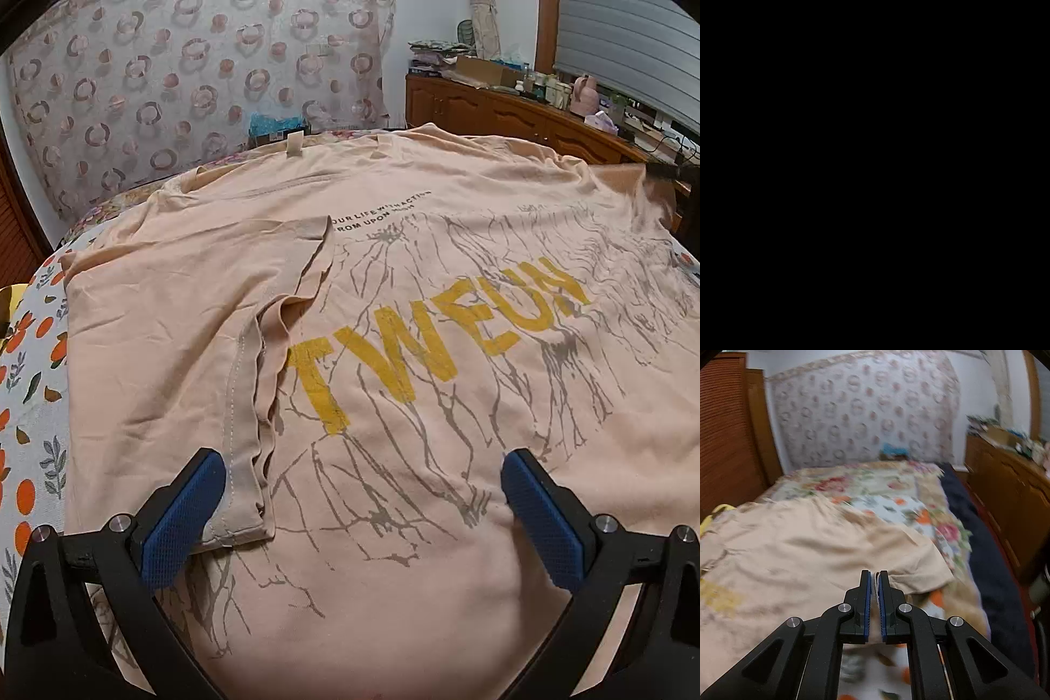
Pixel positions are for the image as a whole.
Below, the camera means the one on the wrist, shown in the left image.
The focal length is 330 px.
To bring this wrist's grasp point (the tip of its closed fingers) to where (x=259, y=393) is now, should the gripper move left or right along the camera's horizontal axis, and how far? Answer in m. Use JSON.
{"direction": "left", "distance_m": 0.040}

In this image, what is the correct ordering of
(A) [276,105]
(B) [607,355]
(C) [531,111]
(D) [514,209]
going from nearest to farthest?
(B) [607,355]
(D) [514,209]
(C) [531,111]
(A) [276,105]

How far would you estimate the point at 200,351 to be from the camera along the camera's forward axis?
14.5cm

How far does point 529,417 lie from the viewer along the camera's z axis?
115mm

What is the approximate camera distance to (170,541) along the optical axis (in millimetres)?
64

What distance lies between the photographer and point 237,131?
1552 millimetres

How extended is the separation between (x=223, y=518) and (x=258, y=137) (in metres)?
1.946

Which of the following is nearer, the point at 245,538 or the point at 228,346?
the point at 245,538

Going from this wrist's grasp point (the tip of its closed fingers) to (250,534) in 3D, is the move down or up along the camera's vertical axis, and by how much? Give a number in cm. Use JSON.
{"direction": "down", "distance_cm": 2.0}

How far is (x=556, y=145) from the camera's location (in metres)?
1.000

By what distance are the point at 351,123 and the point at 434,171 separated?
195.4 cm

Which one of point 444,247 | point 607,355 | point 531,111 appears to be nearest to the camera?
point 607,355

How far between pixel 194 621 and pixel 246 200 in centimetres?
26.4

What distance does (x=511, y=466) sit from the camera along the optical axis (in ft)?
0.303

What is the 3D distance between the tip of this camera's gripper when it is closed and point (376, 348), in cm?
4.2

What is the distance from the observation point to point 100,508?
0.314ft

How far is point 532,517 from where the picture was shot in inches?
2.98

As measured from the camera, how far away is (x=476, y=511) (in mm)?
94

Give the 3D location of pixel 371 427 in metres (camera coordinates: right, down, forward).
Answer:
(0.008, 0.028, 0.118)

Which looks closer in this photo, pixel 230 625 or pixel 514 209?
pixel 230 625

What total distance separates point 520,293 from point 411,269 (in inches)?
2.38

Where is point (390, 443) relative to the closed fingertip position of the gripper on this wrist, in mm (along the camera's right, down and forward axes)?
(9, -7, -16)

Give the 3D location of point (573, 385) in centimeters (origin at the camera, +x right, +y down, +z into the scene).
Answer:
(9.9, 1.5, 12.3)

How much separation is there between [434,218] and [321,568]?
0.662 feet

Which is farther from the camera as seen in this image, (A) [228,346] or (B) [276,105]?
(B) [276,105]

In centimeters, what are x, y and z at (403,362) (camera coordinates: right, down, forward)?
(2.2, 0.5, 13.4)

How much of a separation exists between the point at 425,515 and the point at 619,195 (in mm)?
415
